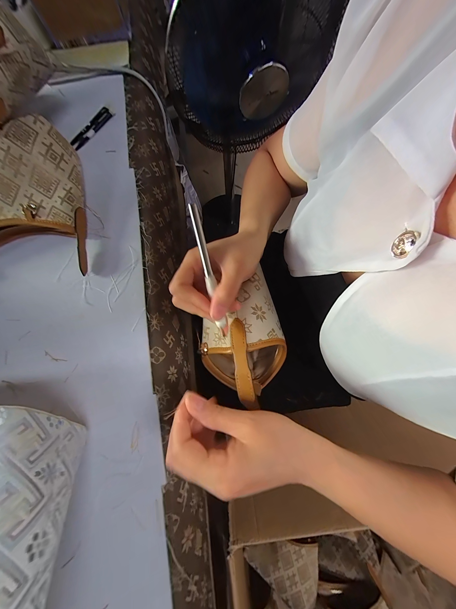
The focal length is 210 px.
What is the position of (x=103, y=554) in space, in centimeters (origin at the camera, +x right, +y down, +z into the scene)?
(-13.7, 27.5, 23.5)

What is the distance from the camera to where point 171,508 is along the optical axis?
24.6cm

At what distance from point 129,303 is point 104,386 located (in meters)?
0.11

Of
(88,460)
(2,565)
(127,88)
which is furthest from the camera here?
(127,88)

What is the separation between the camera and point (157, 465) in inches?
9.97

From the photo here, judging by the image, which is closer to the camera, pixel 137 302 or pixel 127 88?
pixel 137 302

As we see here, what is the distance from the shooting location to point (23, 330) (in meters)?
0.29

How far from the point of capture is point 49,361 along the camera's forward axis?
28.1cm

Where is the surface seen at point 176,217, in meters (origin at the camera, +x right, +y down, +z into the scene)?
(-0.106, -0.178, 0.436)

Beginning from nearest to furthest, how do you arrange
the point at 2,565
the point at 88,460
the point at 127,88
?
1. the point at 2,565
2. the point at 88,460
3. the point at 127,88

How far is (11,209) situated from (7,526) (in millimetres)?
336

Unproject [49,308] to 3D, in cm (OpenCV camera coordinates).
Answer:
(-24.6, 0.5, 29.4)

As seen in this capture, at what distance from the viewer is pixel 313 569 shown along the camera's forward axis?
1.929 ft

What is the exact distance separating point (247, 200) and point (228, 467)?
318 millimetres

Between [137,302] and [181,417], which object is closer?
[181,417]

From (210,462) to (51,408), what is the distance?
236 mm

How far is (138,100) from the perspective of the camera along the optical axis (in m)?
0.37

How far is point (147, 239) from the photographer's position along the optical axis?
31.4 cm

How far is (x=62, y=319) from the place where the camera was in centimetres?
29.2

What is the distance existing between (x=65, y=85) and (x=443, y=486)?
30.15 inches

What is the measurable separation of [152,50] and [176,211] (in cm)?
32.3

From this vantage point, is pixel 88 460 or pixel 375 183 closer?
pixel 375 183

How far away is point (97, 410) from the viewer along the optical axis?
267 mm
